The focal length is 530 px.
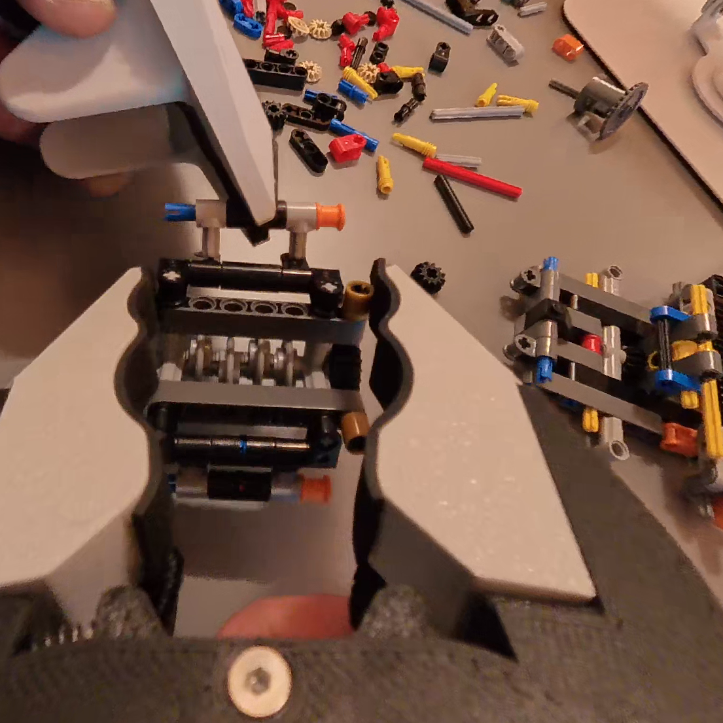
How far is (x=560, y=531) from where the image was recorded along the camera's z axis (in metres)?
0.076

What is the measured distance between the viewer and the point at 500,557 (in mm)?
71

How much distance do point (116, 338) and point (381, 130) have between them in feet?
0.640

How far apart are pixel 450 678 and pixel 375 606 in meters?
0.011

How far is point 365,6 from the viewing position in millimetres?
286

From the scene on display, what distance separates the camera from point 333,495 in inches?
6.76

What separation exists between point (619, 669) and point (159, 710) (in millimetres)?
46

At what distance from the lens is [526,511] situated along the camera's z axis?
0.077 metres

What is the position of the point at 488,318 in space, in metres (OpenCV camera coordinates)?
(0.048, -0.019, 0.223)

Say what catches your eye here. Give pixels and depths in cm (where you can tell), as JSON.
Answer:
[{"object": "partly built chassis", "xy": [698, 396], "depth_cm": 20.7}, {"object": "small black gear", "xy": [427, 275]}]

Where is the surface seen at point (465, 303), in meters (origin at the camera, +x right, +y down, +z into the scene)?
(0.039, -0.025, 0.222)

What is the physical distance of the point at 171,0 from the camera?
11.2 centimetres

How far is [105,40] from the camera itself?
0.118m

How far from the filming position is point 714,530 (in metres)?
0.217
